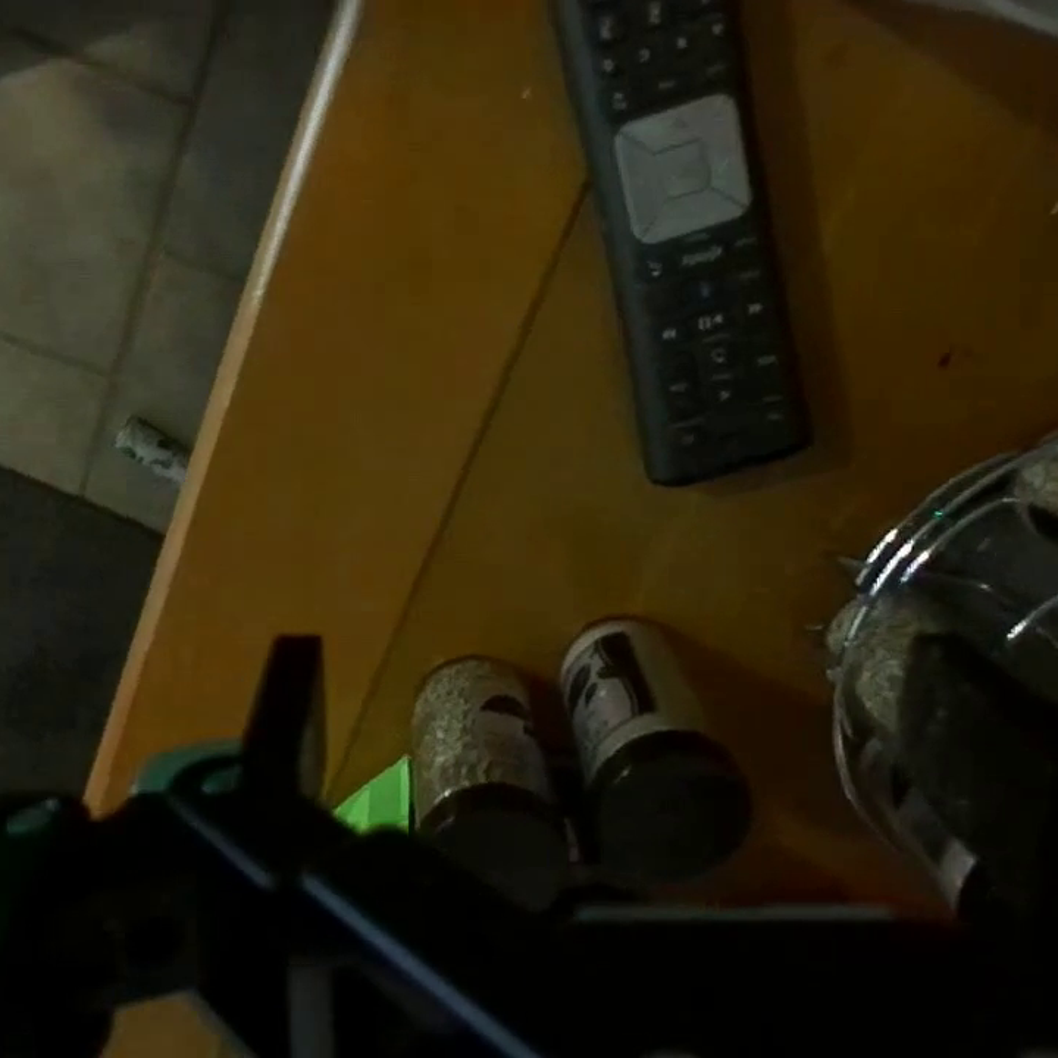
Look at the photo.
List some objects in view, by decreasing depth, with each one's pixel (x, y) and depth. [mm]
spice jar: [484, 795]; 320 mm
spice jar: [664, 801]; 314 mm
black remote control: [659, 91]; 290 mm

